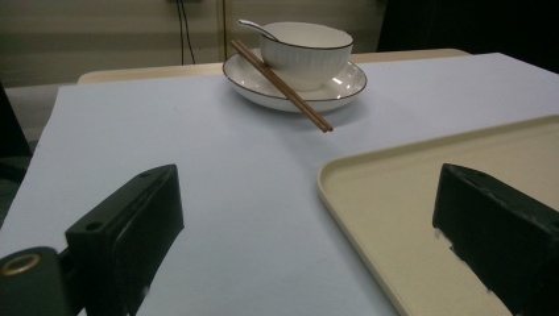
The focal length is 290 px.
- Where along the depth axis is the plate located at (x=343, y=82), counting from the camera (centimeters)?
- 37.6 centimeters
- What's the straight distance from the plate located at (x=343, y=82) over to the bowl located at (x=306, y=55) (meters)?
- 0.088 meters
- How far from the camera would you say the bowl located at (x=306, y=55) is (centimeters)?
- 30.7 centimeters
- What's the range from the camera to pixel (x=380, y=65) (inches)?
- 19.1 inches
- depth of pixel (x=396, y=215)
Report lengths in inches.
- 8.6 inches
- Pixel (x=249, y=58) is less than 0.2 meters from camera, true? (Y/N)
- N
